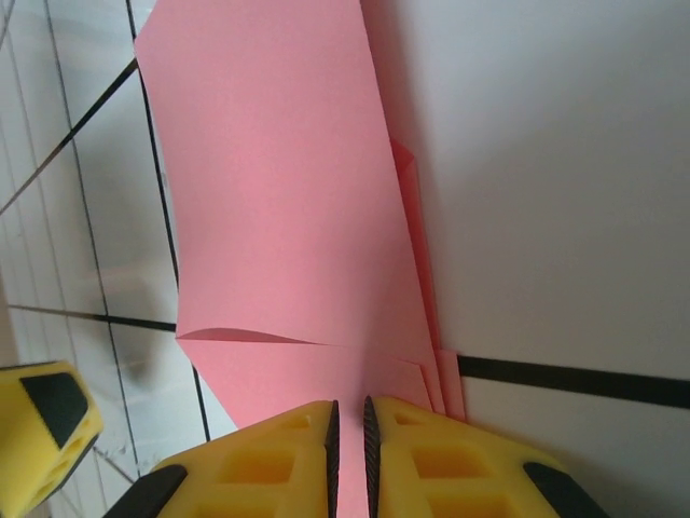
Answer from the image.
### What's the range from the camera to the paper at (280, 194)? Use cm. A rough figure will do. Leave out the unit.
11

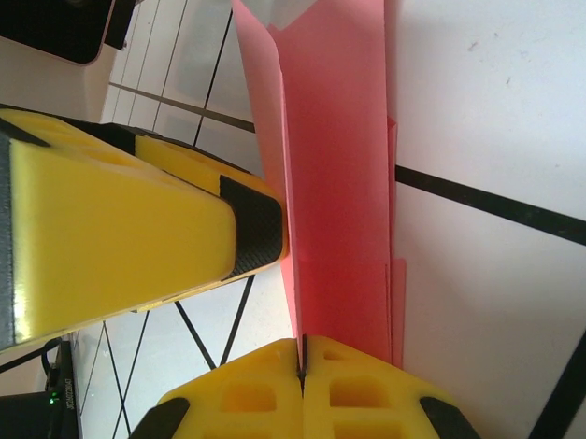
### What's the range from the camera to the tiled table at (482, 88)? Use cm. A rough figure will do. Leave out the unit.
8

